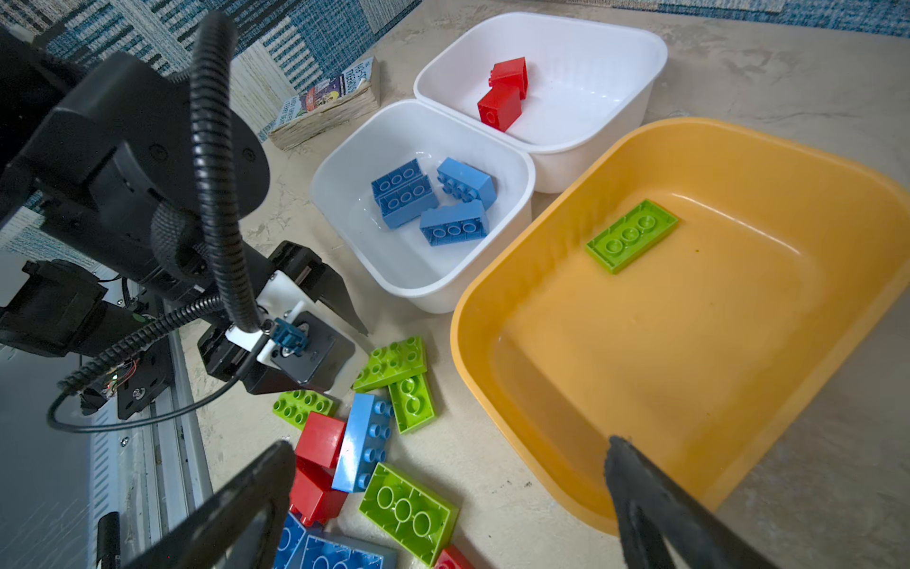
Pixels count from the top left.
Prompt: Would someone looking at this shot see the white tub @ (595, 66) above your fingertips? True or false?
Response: True.

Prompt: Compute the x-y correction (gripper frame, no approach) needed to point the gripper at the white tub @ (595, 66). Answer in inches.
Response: To center the white tub @ (595, 66) on the tool axis, the gripper moves 6.4 in to the right and 4.9 in up.

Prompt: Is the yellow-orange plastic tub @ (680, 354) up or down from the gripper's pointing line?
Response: Move down.

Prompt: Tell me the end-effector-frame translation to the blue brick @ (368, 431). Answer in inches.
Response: Go 2.4 in to the left, 4.7 in down and 4.3 in forward.

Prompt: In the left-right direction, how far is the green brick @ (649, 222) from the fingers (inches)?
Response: 6.6 in to the right or so.

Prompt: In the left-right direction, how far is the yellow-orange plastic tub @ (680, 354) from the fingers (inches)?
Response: 6.4 in to the right or so.

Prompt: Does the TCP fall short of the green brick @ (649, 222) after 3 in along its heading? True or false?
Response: True

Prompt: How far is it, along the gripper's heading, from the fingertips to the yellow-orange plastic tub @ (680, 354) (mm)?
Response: That'd be 113 mm.

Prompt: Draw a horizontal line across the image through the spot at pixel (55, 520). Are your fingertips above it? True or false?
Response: True.

